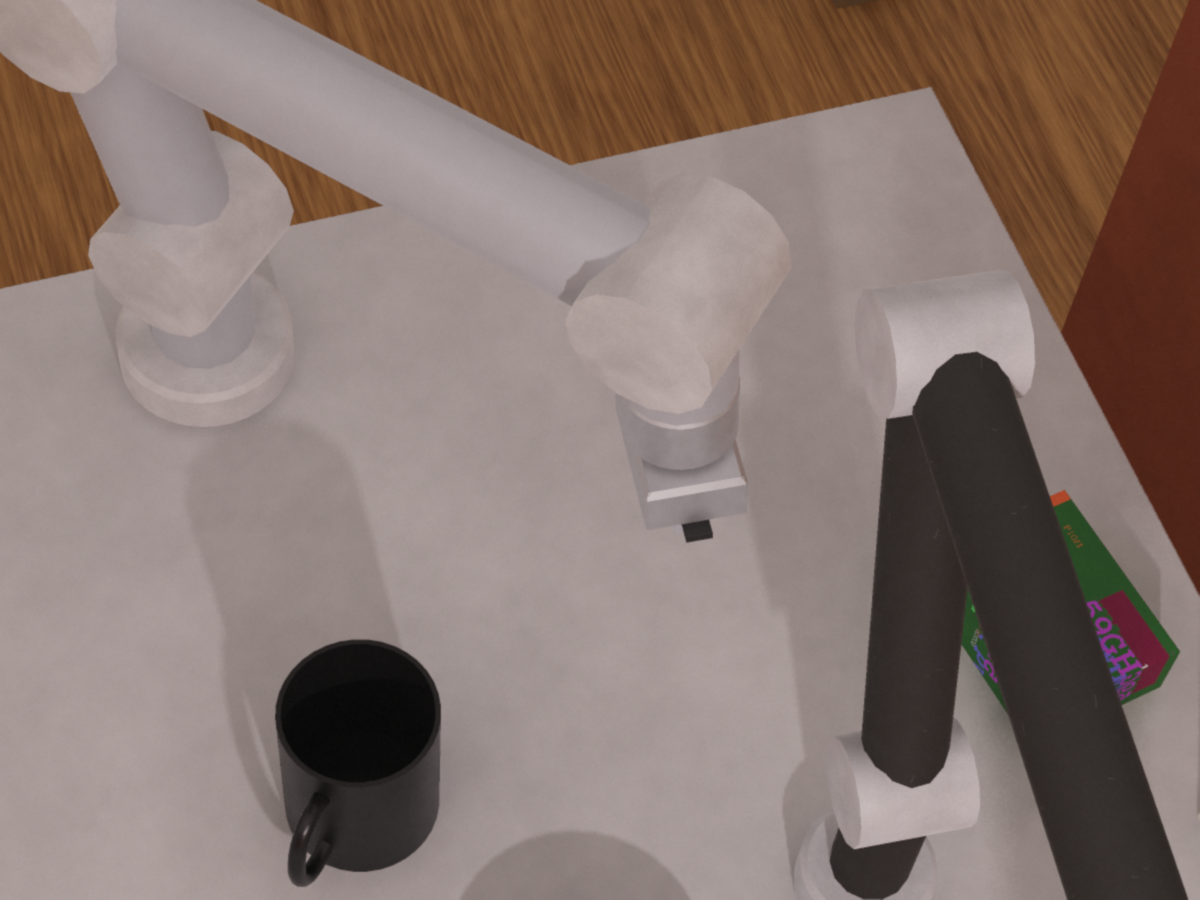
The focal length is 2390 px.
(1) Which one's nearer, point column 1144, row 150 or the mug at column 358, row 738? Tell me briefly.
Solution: The mug at column 358, row 738, I think.
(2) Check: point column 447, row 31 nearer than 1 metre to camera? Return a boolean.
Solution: False
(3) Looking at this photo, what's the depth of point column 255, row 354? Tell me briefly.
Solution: That's 1.51 metres.
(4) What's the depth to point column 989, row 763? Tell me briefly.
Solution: 1.43 metres.
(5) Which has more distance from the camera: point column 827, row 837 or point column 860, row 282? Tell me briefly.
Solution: Point column 860, row 282.
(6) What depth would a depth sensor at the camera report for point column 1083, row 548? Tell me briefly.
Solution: 1.46 metres or so.
